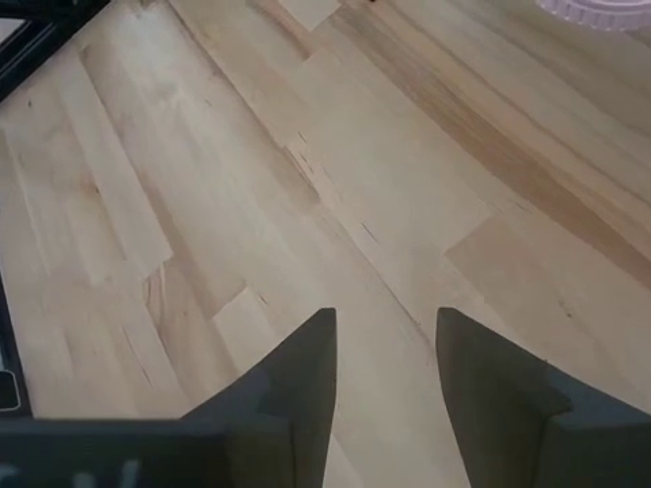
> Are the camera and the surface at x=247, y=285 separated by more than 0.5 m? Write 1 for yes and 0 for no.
0
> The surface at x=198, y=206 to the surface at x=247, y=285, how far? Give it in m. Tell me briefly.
0.102 m or so.
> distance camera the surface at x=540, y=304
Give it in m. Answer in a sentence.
I'd say 0.279 m.
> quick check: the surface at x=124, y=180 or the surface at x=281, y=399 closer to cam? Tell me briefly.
Looks like the surface at x=281, y=399.
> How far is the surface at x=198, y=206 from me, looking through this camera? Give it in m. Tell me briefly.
Approximately 0.423 m.
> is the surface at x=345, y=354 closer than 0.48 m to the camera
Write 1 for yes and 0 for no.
1
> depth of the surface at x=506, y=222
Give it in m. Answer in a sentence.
It's about 0.305 m away.
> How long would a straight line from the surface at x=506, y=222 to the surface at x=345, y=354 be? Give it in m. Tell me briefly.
Just about 0.149 m.
